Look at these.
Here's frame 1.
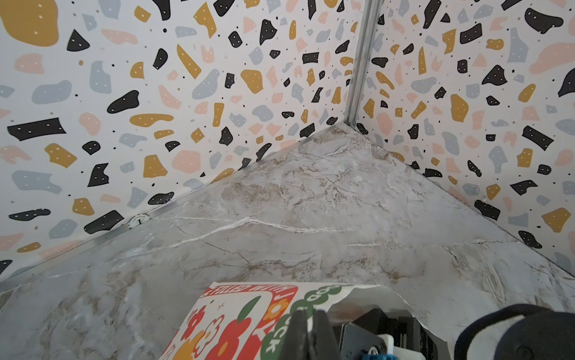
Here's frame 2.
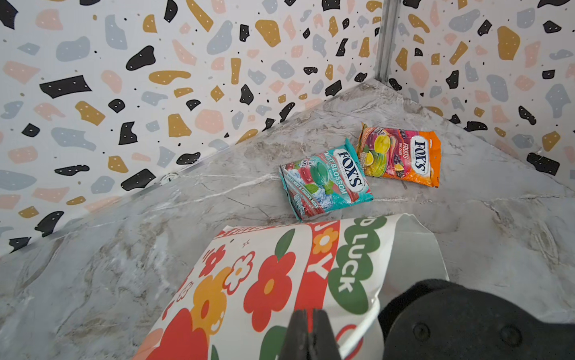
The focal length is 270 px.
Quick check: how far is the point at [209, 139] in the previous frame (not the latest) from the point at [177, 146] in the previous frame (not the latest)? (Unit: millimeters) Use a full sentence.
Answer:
The distance from the point at [209, 139] in the previous frame (not the latest) to the point at [177, 146] in the previous frame (not the latest) is 65 millimetres.
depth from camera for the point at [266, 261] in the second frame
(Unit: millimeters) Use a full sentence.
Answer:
Seen from the camera, the point at [266, 261] in the second frame lies at a depth of 191 millimetres.
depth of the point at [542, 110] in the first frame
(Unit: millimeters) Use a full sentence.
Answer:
From where the picture was taken, the point at [542, 110] in the first frame is about 471 millimetres away.
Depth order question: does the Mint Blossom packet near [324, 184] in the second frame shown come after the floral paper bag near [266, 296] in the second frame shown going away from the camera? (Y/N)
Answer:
Y
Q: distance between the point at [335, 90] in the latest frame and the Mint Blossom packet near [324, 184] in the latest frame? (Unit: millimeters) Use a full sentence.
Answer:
The direct distance between the point at [335, 90] in the latest frame and the Mint Blossom packet near [324, 184] in the latest frame works out to 357 millimetres.
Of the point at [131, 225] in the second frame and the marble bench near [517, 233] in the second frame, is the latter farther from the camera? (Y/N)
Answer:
N
